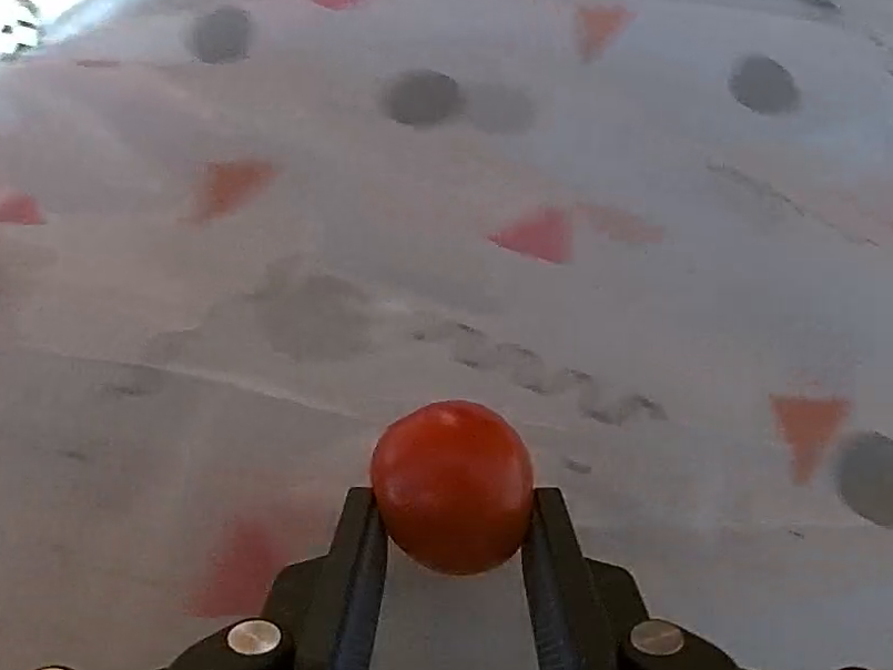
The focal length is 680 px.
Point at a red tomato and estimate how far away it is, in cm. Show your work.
Position in the image: (452, 474)
Endpoints: (452, 402), (452, 574)
Size in the image = 574 - 402 = 172 px
Actual size ≈ 3.0 cm
Distance = focal length × actual size / size in the image = 680 × 3.0 / 172 = 11.9 cm
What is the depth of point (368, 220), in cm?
20.8
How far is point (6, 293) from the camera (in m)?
0.18
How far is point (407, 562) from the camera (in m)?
0.14
